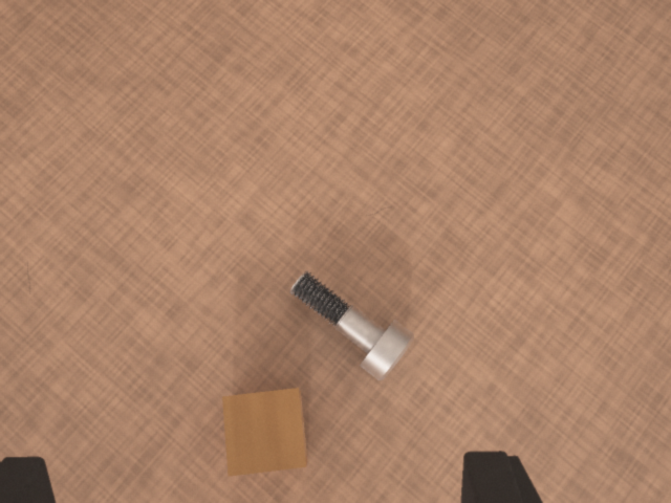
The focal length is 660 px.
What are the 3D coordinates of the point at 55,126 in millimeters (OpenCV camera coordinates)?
(-103, -46, 241)

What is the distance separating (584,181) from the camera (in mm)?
241

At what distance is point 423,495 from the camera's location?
214 mm

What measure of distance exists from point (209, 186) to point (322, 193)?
4.1 centimetres

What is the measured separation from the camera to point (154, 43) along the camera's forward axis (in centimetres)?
25.0

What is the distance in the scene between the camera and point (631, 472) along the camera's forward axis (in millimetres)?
217

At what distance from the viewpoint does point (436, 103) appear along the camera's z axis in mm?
247

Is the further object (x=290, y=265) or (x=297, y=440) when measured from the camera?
(x=290, y=265)

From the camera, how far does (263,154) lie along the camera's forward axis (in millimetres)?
240

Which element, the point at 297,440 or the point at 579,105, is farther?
the point at 579,105

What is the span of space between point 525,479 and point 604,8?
0.692 feet

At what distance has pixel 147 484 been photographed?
0.21m

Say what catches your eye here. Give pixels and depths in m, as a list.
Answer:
- block (264, 432): 0.195 m
- bolt (355, 326): 0.212 m

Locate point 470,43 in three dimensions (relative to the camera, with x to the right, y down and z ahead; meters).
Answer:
(0.052, -0.080, 0.253)

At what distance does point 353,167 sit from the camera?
0.24 m

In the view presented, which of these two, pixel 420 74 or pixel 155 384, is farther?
pixel 420 74

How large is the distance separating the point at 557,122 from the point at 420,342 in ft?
0.32

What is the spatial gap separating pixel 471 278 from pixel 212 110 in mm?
113
